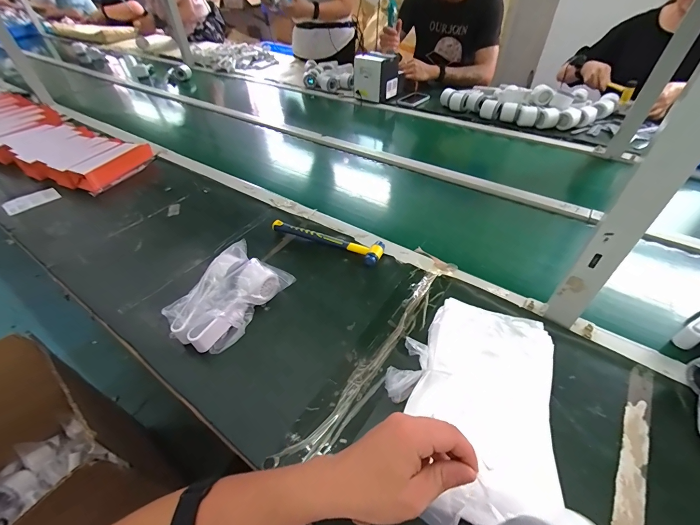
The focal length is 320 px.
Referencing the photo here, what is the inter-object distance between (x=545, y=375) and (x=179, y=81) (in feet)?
6.38

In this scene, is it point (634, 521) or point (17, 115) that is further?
point (17, 115)

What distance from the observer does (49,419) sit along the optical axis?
0.83 meters

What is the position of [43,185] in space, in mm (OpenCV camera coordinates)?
(-825, -208, 858)

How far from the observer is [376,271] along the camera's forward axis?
0.60 m

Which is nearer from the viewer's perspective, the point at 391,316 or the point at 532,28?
the point at 391,316

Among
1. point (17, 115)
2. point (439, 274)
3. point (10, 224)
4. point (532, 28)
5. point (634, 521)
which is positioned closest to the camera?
point (634, 521)

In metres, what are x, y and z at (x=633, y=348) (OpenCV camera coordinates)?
(0.424, 0.129, 0.477)

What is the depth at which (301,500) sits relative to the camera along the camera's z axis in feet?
0.85

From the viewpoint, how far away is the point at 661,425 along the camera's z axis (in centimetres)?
39.8

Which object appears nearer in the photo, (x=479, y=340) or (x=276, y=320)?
(x=479, y=340)

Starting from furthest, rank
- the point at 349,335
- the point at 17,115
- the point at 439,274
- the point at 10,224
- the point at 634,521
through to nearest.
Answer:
the point at 17,115 → the point at 10,224 → the point at 439,274 → the point at 349,335 → the point at 634,521

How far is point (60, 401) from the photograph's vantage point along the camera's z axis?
0.83 metres

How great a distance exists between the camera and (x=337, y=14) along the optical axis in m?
1.53

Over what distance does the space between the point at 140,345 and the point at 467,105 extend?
1.18 meters

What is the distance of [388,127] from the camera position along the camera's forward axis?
4.576 ft

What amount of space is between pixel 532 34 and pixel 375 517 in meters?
2.59

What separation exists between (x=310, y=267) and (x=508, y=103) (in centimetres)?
89.3

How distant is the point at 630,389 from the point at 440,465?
34.3cm

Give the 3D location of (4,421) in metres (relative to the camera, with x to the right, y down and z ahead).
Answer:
(-0.837, 0.385, 0.773)

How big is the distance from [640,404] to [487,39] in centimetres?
150.1

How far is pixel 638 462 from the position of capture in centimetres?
37.2

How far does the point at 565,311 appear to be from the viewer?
47.3cm
